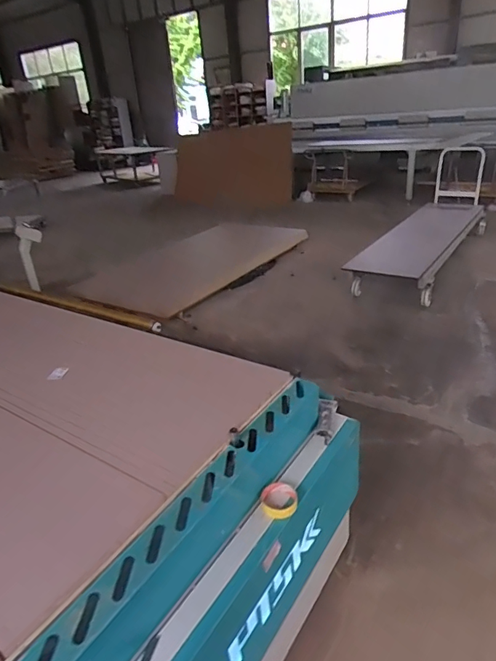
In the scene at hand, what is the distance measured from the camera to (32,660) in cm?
67.1

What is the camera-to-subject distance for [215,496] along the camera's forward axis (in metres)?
0.913

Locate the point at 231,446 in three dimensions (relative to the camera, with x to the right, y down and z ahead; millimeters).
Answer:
(-39, 265, 1038)

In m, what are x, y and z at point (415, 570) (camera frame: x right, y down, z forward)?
(0.619, 0.885, 1.677)

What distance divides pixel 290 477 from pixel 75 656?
600 millimetres

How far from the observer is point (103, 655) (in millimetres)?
737

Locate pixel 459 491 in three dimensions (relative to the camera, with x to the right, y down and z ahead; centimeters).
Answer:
(98.5, 75.0, 211.8)

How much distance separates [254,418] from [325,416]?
27.2 cm

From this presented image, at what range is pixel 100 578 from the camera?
77.6 cm

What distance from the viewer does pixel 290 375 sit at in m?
1.244

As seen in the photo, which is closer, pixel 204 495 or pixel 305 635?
pixel 204 495

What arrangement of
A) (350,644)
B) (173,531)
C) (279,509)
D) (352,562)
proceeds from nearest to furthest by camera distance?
1. (173,531)
2. (279,509)
3. (350,644)
4. (352,562)

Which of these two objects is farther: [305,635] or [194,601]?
[305,635]

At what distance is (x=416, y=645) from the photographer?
147.0 cm

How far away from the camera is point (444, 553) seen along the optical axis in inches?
67.28

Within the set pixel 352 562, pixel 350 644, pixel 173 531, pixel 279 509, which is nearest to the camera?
pixel 173 531

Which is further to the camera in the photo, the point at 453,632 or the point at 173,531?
the point at 453,632

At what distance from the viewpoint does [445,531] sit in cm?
181.4

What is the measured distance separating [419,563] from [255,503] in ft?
3.284

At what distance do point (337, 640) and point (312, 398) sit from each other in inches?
33.91

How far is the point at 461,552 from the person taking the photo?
170.8cm

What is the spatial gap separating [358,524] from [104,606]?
1.302 metres

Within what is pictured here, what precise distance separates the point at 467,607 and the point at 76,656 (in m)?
1.398
